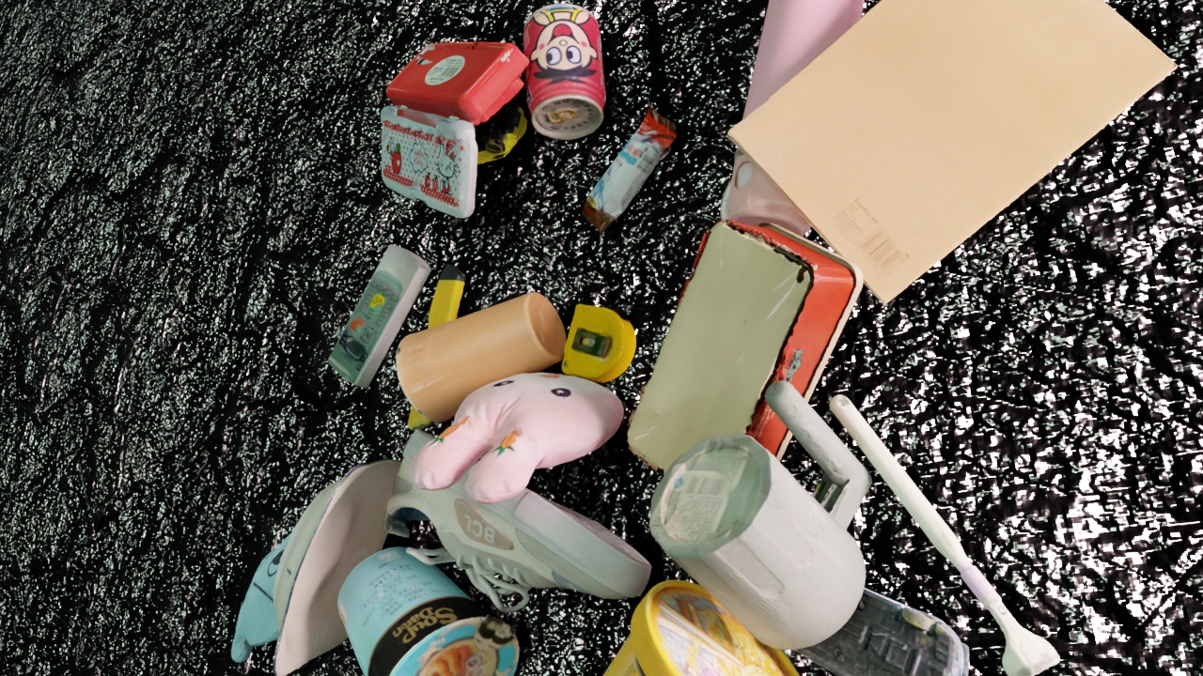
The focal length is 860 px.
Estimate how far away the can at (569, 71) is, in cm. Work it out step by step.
Opposite edges: (558, 3), (571, 139)
Real span ≈ 11.6 cm
Apparent span = sqrt((571 - 558)^2 + (139 - 3)^2) = 137 px
Depth = focal length * real span / apparent span = 860 * 11.6 / 137 = 72.8 cm
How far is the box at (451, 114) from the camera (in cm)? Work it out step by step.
Opposite edges: (499, 42), (432, 208)
Real span ≈ 16.1 cm
Apparent span = sqrt((499 - 432)^2 + (208 - 42)^2) = 179 px
Depth = focal length * real span / apparent span = 860 * 16.1 / 179 = 77.4 cm
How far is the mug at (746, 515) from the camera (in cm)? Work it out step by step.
Opposite edges: (687, 450), (846, 623)
Real span ≈ 13.5 cm
Apparent span = sqrt((846 - 687)^2 + (623 - 450)^2) = 235 px
Depth = focal length * real span / apparent span = 860 * 13.5 / 235 = 49.4 cm
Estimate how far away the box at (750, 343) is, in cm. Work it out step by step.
Opposite edges: (773, 225), (663, 470)
Real span ≈ 16.8 cm
Apparent span = sqrt((773 - 663)^2 + (470 - 225)^2) = 269 px
Depth = focal length * real span / apparent span = 860 * 16.8 / 269 = 53.7 cm
